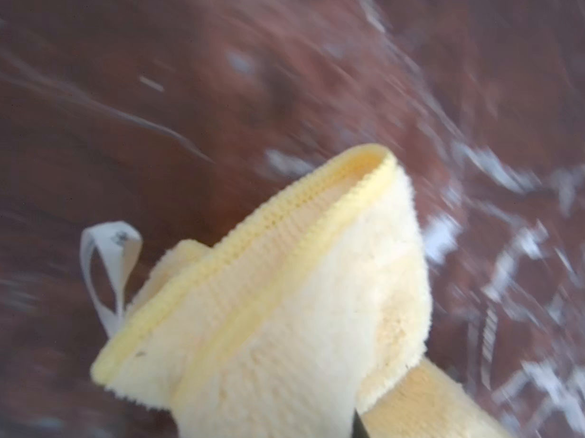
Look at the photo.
The distance from the fingertips to the white tag seen at 108,268 is 2.7 in.
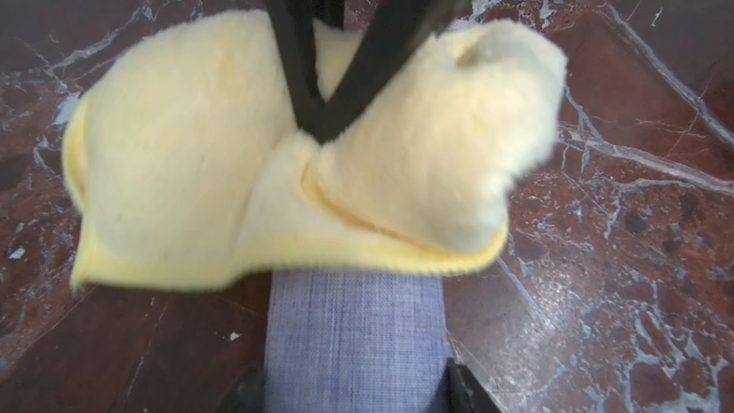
The distance from the fingertips to the fluffy yellow cloth seen at 299,152 is 2.8 in.
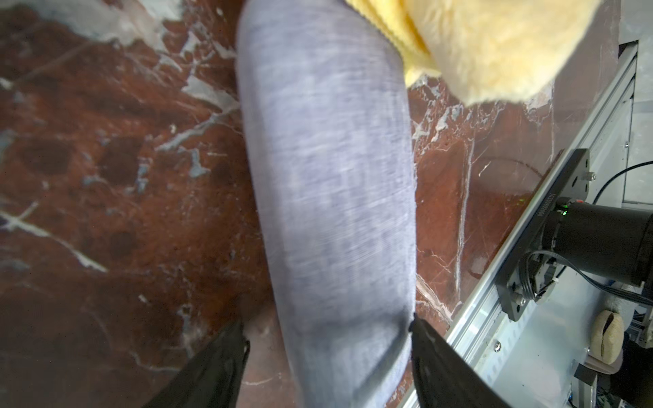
The distance from the fingertips to the eyeglass case seen at 328,177 is 2.5 in.
